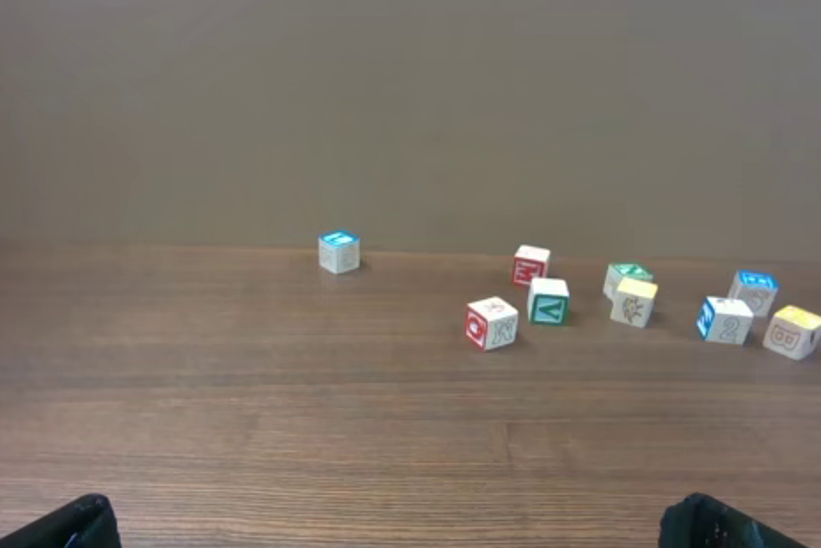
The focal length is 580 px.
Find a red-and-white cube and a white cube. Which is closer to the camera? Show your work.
Red-and-white cube: pixel (532, 258), depth ≈ 54.6 cm
White cube: pixel (493, 316), depth ≈ 44.9 cm
Comparison: 44.9 < 54.6
Closer: white cube
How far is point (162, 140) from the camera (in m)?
0.572
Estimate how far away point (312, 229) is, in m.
0.617
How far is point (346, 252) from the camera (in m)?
0.568
